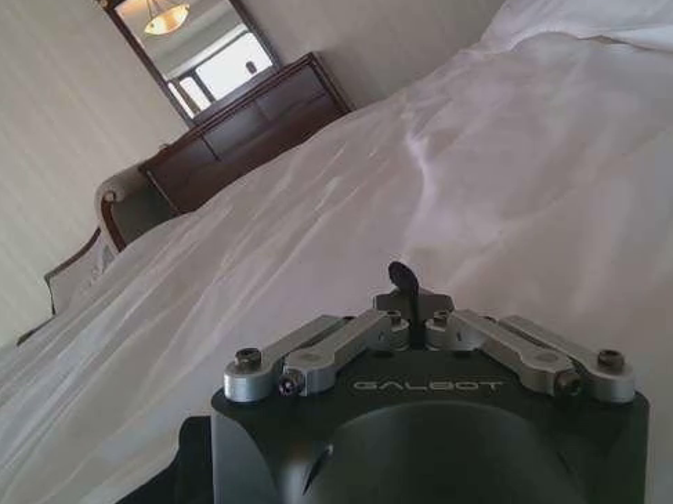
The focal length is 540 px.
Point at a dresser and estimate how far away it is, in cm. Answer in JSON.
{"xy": [296, 100], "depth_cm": 285.6}
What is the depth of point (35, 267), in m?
3.51
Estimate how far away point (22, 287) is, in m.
3.54
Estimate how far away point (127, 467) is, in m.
0.31
